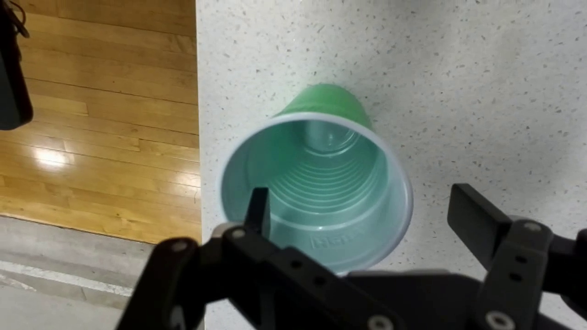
1. Which lies at the greater depth: pixel x=350, y=233 or pixel x=340, y=315?
My answer is pixel x=350, y=233.
2. depth of the wooden floor at x=115, y=123
About 120.9 centimetres from the camera.
3. For this image, determine the depth of pixel x=263, y=312.
About 10.0 centimetres.
4. If you measured straight from the wooden floor at x=115, y=123 to pixel x=257, y=192 with a ruler, what would you get?
Close to 124.3 centimetres.
5. distance from camera to pixel x=464, y=299?
About 8.6 centimetres.
6. i need the depth for pixel x=287, y=190
20.6 centimetres.
7. Determine whether pixel x=428, y=98 or pixel x=257, y=192 is closer to the camera.
Pixel x=257, y=192 sits closer.
8. For the log: distance between pixel x=287, y=190 and pixel x=464, y=299?
Best guess: 13.1 centimetres.
